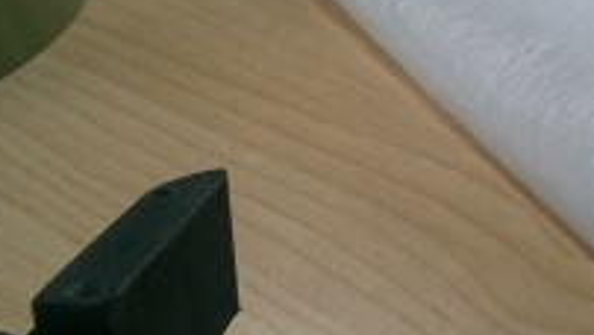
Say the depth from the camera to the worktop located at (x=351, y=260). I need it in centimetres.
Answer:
17.2 centimetres
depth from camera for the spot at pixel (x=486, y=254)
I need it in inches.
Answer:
6.6 inches
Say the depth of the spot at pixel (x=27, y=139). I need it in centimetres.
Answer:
22.7 centimetres
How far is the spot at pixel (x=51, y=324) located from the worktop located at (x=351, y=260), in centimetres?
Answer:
10.9 centimetres
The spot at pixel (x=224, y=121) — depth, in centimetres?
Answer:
22.0 centimetres
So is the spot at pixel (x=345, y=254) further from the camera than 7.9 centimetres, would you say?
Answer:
Yes
